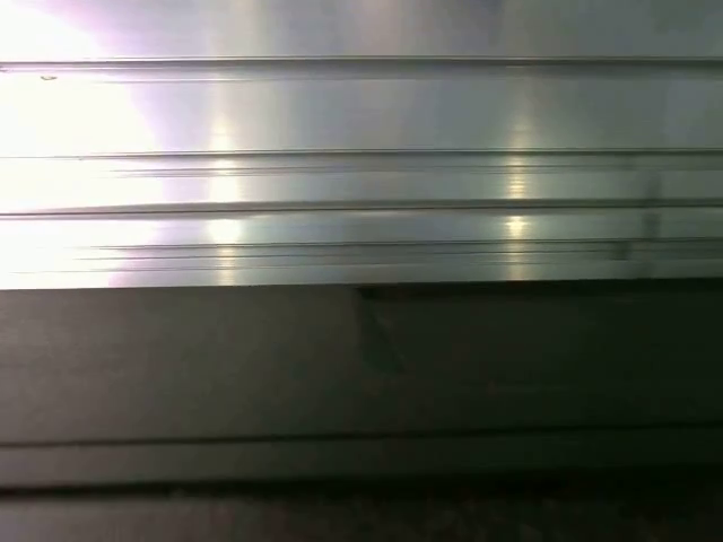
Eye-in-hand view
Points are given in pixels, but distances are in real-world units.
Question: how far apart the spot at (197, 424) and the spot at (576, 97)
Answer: ~21.4 cm.

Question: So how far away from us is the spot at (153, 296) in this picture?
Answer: ~20.4 cm.

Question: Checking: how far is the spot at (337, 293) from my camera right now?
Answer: ~21.0 cm.

